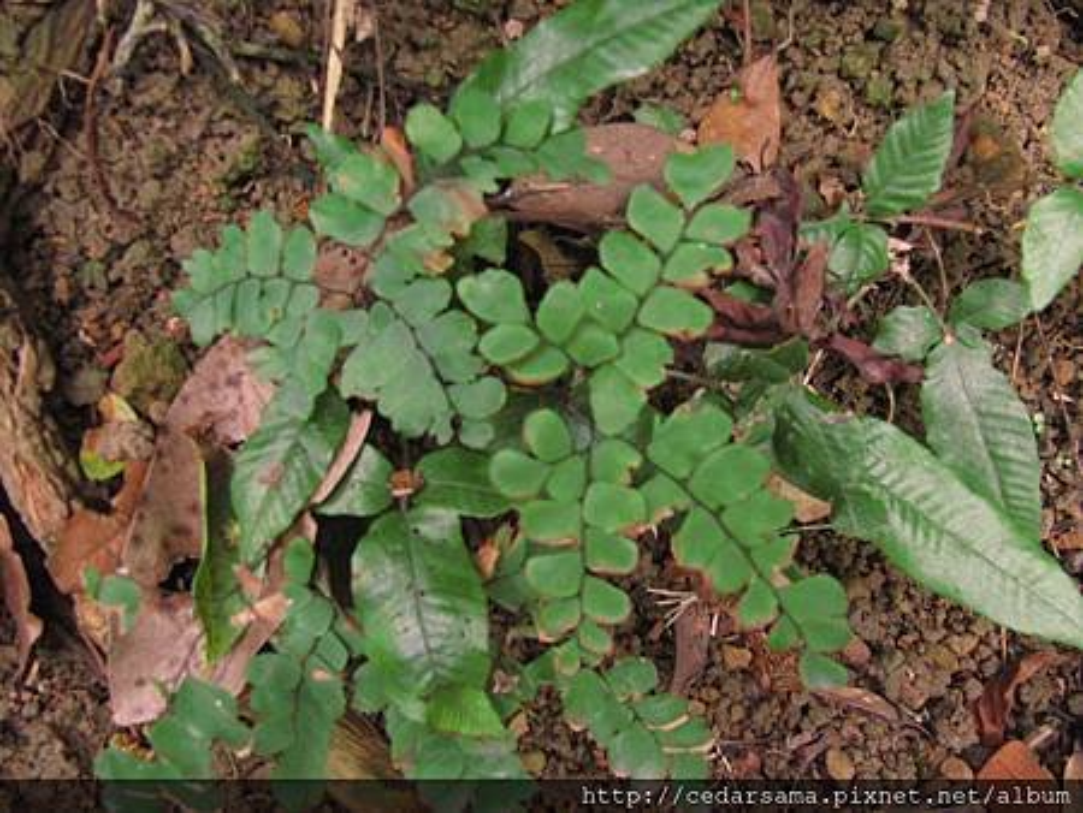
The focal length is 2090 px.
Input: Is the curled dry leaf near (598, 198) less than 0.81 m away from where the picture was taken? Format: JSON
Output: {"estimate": true}
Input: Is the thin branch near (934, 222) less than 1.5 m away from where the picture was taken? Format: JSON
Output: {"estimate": true}
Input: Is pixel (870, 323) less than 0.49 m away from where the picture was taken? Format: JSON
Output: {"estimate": false}
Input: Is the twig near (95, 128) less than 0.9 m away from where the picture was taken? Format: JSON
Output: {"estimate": true}
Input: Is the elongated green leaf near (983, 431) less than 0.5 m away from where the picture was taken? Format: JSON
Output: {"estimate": false}
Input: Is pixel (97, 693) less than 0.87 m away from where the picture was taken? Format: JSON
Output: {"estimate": true}
